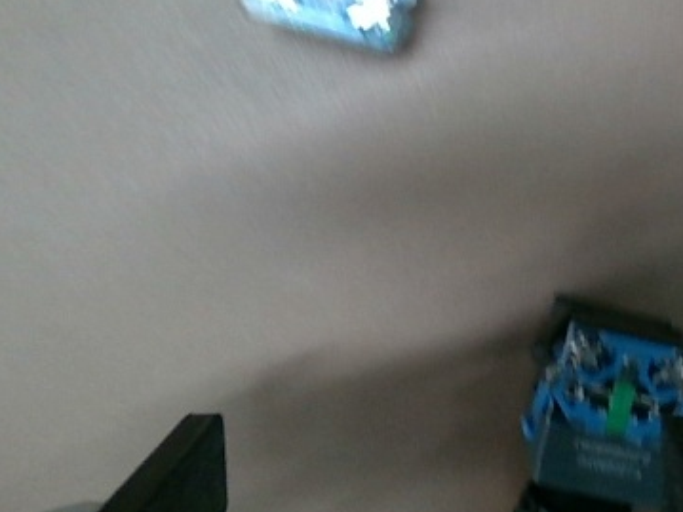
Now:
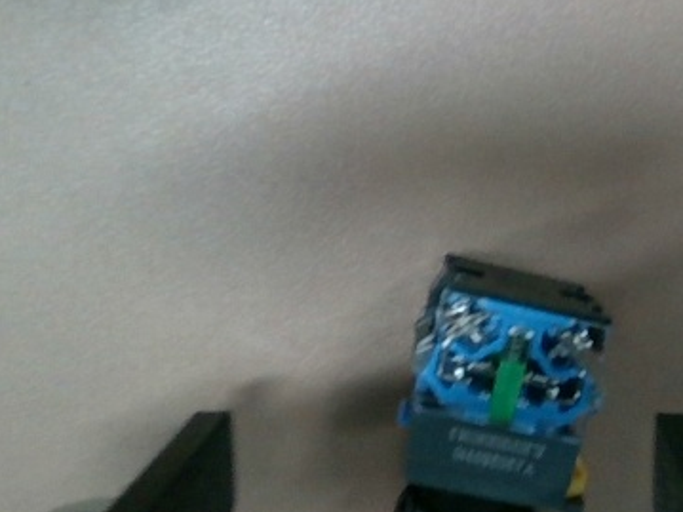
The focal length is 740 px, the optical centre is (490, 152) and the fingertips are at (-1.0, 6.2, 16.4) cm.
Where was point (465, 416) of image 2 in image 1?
[586, 429]
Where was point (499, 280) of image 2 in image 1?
[613, 316]
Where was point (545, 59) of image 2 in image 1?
[636, 129]
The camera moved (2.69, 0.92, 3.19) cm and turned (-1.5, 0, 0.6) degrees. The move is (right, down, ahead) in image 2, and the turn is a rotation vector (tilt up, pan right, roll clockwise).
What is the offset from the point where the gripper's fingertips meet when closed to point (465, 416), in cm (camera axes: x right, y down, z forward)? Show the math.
Same point in image 1: (586, 429)
Lens distortion: small
Corrected for the turn = (586, 429) rotated by (1.5, 0, -0.6) degrees = (588, 406)
Shift in x = 588 − 465 = 123 px
Pixels from centre = 588 − 490 = 98 px
Depth = (focal length × move right − pixels from centre × move ahead) / shift = (740 × 2.69 − 98 × 3.19) / 123 = (1990.6 − 312.62) / 123 = 1677.98 / 123 = 13.6 cm
Right of the camera = (x − centre x) × depth / focal length = (465 − 490) × 13.6 / 740 = -0.5 cm
Down from the camera = (y − centre y) × depth / focal length = (416 − 152) × 13.6 / 740 = 4.9 cm
Offset = (right, down, depth) − fingertips = (-0.5, 4.9, 13.6) − (-1.0, 6.2, 16.4) = (0.5, -1.3, -2.8) cm
Is that point where the fingertips would close? maybe
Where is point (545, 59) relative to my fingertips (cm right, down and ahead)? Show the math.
Same point in image 1: (636, 129)
Lens distortion: small
Corrected for the turn = (636, 129) rotated by (1.5, 0, -0.6) degrees = (636, 108)
Shift in x = 636 − 545 = 91 px
Pixels from centre = 636 − 490 = 146 px
Depth = (focal length × move right − pixels from centre × move ahead) / shift = (740 × 2.69 − 146 × 3.19) / 91 = (1990.6 − 465.74) / 91 = 1524.86 / 91 = 16.8 cm
Right of the camera = (x − centre x) × depth / focal length = (545 − 490) × 16.8 / 740 = 1.2 cm
Down from the camera = (y − centre y) × depth / focal length = (59 − 152) × 16.8 / 740 = -2.1 cm
Offset = (right, down, depth) − fingertips = (1.2, -2.1, 16.8) − (-1.0, 6.2, 16.4) = (2.2, -8.3, 0.4) cm
Is that point where the fingertips would close? no
